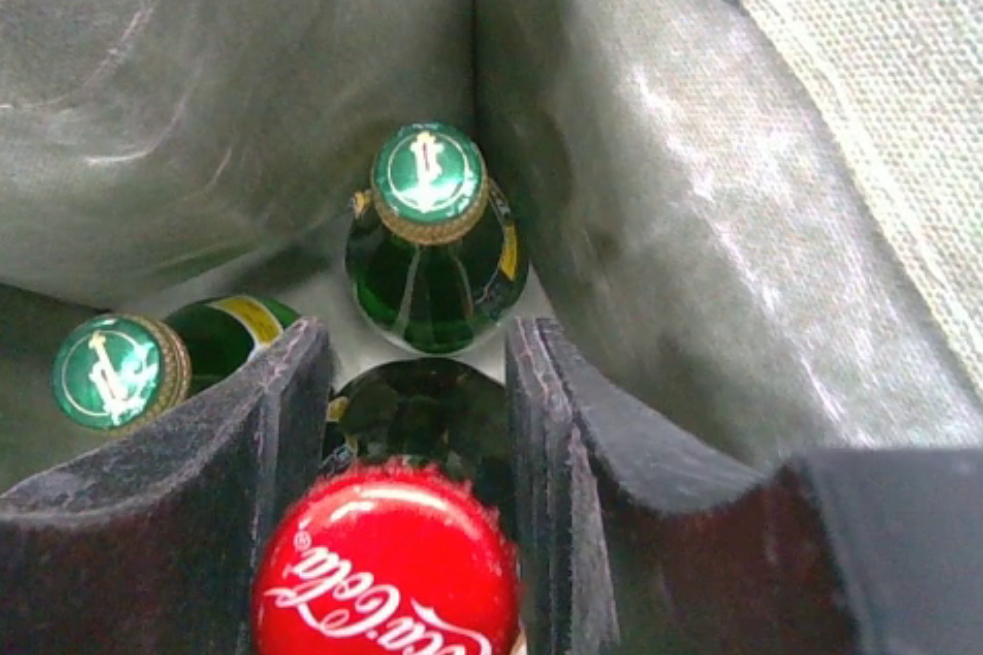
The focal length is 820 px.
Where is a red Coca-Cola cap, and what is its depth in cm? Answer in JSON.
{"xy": [389, 583], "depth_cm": 8.9}
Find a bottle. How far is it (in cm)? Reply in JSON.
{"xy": [438, 201], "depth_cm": 18.8}
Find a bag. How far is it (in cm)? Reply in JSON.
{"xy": [806, 172], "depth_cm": 10.7}
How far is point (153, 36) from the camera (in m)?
0.109
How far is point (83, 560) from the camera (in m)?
0.048
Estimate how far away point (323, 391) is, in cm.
14.1
